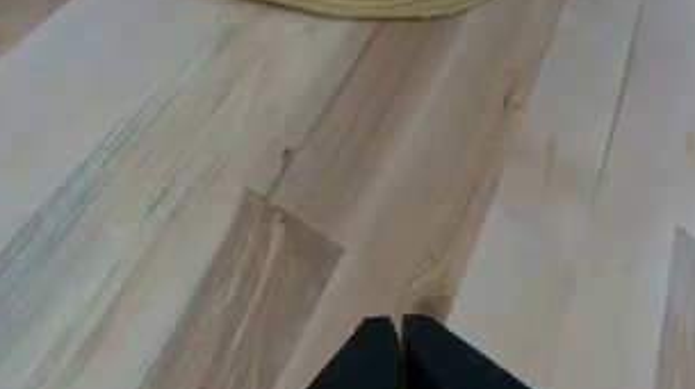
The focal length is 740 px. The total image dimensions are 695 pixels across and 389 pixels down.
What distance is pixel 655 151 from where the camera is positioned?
370 mm

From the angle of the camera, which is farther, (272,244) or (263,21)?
(263,21)

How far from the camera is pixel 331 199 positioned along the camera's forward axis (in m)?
0.269

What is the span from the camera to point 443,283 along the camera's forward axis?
27.0 centimetres

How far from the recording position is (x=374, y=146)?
0.960ft

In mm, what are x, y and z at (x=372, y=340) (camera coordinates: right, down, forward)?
(3, 19, 95)

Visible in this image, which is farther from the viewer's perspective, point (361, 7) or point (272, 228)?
point (361, 7)

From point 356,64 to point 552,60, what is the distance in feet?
0.386

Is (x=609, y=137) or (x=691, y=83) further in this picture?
(x=691, y=83)

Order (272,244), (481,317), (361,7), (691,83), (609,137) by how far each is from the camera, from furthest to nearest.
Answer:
(691,83)
(609,137)
(361,7)
(481,317)
(272,244)

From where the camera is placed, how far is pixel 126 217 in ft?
0.756

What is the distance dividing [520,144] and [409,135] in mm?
58

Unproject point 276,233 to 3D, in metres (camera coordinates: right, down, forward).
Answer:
(-0.024, 0.013, 0.251)

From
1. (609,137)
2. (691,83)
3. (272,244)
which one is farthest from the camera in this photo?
(691,83)

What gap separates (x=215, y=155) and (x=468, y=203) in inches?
4.07

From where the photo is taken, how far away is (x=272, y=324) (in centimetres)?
23.2

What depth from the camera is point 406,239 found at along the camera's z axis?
0.273m

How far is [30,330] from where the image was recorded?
0.656ft

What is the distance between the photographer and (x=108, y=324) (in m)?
0.210

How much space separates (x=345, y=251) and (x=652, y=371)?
13.4cm

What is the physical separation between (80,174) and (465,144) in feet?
0.521

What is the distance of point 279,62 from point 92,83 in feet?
0.247

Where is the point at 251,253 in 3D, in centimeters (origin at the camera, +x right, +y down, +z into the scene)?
(-3.2, 2.0, 24.3)
